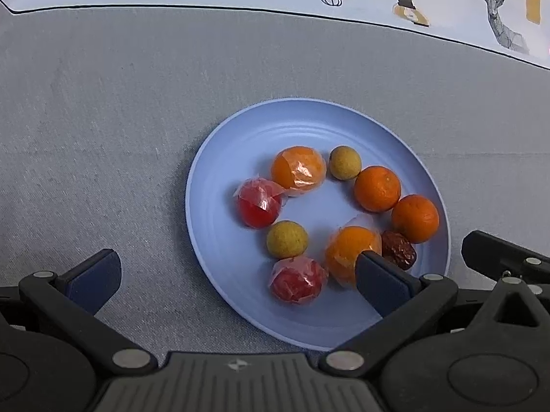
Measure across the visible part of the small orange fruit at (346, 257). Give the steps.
Actual span ~ 3.9 cm
Endpoints: (332, 275), (369, 229)
Apparent span = sqrt((369 - 332)**2 + (275 - 229)**2) = 59 px
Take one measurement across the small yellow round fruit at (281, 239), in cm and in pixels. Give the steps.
Actual span ~ 2.7 cm
Endpoints: (266, 243), (307, 234)
Apparent span = sqrt((307 - 266)**2 + (243 - 234)**2) = 42 px
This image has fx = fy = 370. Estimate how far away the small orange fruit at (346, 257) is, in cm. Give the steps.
Depth = focal length * actual span / apparent span = 370 * 3.9 / 59 = 24.5 cm
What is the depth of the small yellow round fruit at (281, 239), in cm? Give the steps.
Depth = focal length * actual span / apparent span = 370 * 2.7 / 42 = 23.8 cm
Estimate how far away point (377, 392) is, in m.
0.051
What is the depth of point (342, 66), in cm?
37.4
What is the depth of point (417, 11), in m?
0.483
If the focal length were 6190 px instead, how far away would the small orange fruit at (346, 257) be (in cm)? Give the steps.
Depth = focal length * actual span / apparent span = 6190 * 3.9 / 59 = 409.2 cm
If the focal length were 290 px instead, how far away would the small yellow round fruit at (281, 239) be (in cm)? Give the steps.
Depth = focal length * actual span / apparent span = 290 * 2.7 / 42 = 18.6 cm
